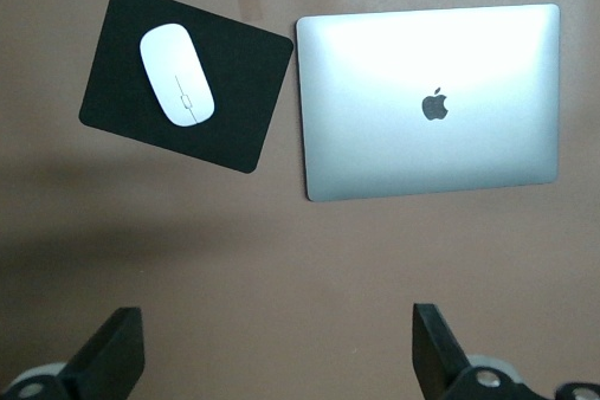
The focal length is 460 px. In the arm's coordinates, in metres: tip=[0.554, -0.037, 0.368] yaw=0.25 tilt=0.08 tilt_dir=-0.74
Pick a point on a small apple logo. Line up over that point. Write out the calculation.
Small apple logo: at (432, 104)
Where the gripper would land: (285, 145)
Error right in the picture ≈ 0.170 m
Error up in the picture ≈ 0.044 m
Picture right, in the arm's axes = (cos(yaw), sin(yaw)) = (cos(0.25), sin(0.25)) = (0.969, 0.247)
Picture up, in the arm's axes = (-sin(yaw), cos(yaw)) = (-0.247, 0.969)
Move = error right × picture right + error up × picture up = 0.170 × (0.969, 0.247) + 0.044 × (-0.247, 0.969) = (0.154, 0.085) m
Target = tip + move = (0.554, -0.037) + (0.154, 0.085) = (0.708, 0.048) m
Distance to move = √(0.154² + 0.085²) = 0.176 m
Already lined up (within 0.02 m)? 0.176 ≥ 0.02, so no
